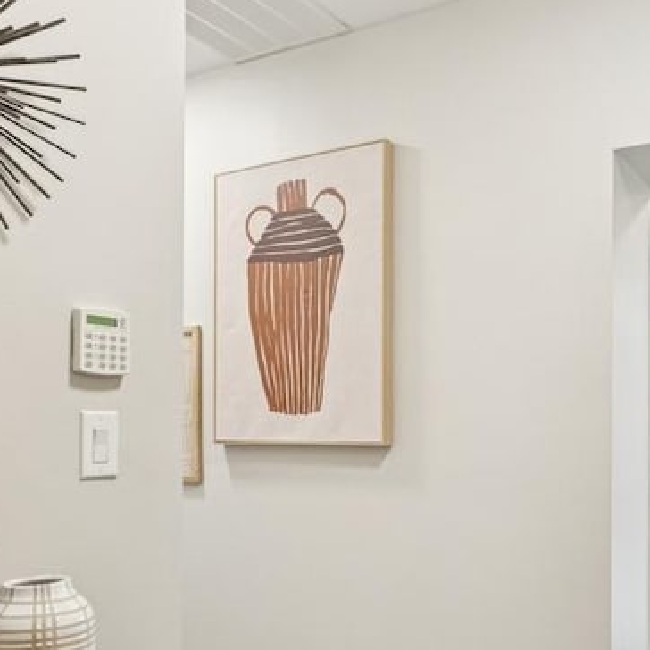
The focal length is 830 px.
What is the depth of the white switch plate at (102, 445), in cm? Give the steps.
Edges: (99, 410), (99, 480)
Actual span ≈ 13.3 cm
Span in pixels = 480 - 410 = 70 px
Distance from the camera = focal length × actual span / span in pixels = 830 × 13.3 / 70 = 157.7 cm
